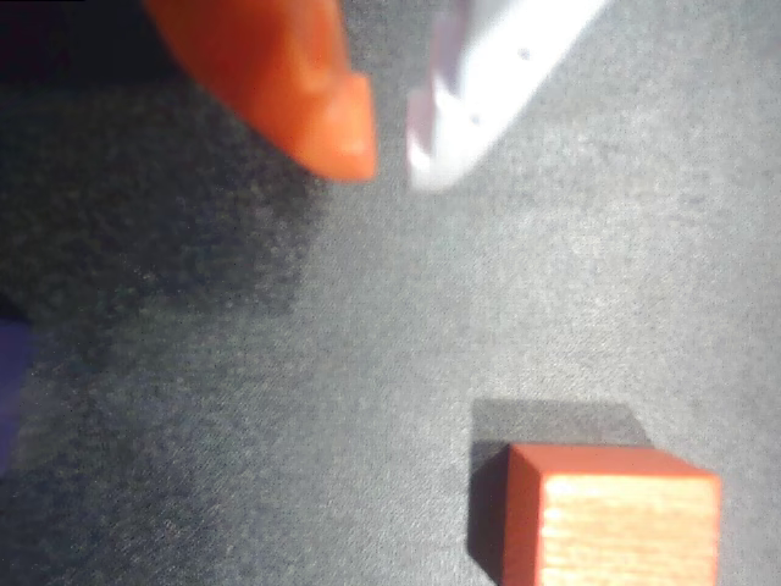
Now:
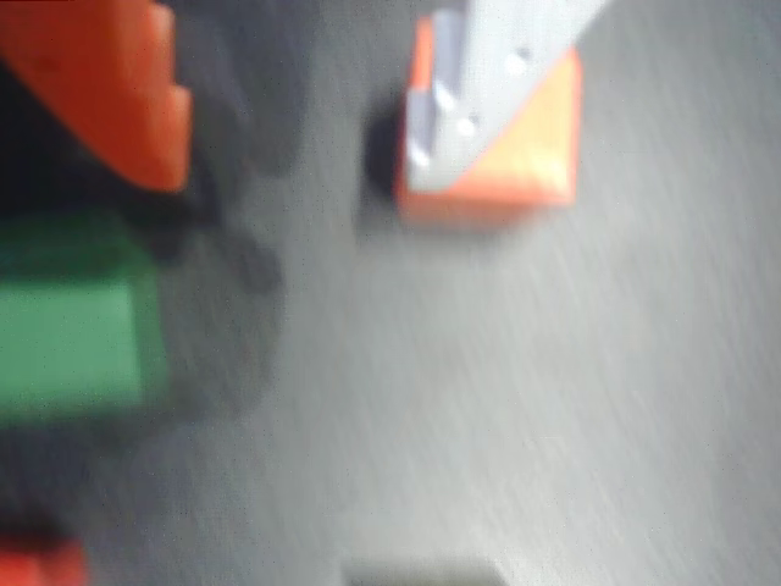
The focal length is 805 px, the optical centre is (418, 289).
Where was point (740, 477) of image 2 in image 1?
out of view
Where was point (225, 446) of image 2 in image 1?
out of view
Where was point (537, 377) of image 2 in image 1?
out of view
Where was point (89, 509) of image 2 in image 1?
out of view
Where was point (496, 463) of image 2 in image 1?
out of view
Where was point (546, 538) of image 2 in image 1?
out of view
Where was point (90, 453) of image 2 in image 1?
out of view
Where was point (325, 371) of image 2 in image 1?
out of view
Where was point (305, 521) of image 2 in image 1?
out of view
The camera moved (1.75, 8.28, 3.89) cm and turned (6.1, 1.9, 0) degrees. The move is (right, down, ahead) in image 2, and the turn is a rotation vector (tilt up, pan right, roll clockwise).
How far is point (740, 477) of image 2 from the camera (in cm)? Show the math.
In image 1: out of view, so can't triangulate
Depth by eye ≈ 13.8 cm
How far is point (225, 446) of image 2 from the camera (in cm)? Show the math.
In image 1: out of view, so can't triangulate
Depth by eye ≈ 11.7 cm
